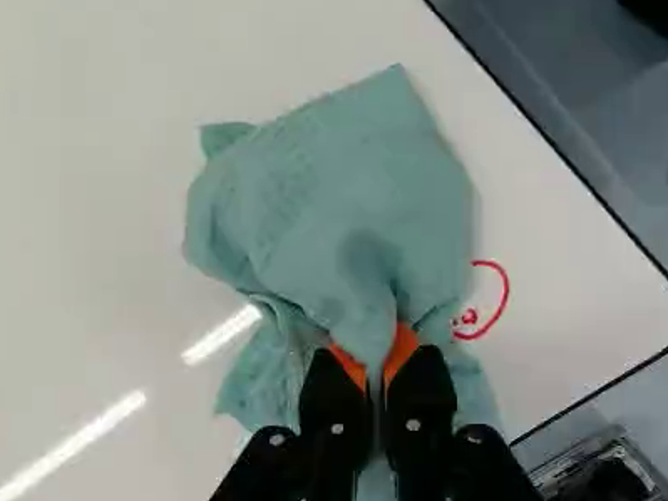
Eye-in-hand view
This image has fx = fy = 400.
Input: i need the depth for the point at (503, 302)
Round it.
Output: 19 centimetres.
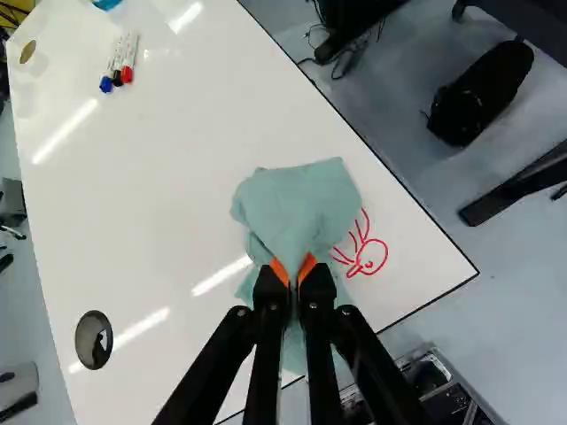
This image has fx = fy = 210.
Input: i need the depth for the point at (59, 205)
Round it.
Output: 40 centimetres.
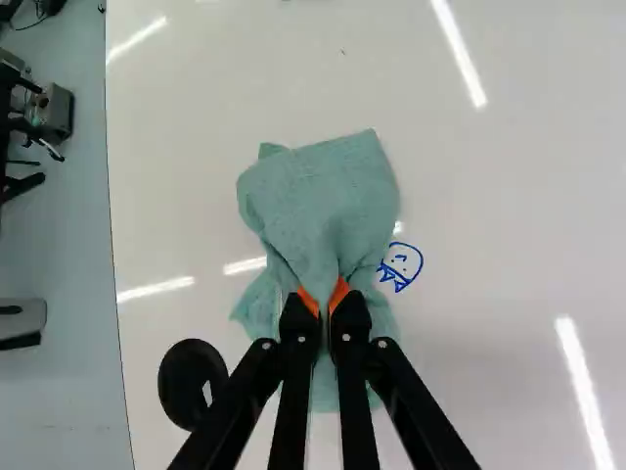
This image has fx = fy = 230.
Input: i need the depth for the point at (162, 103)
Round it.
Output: 31 centimetres.
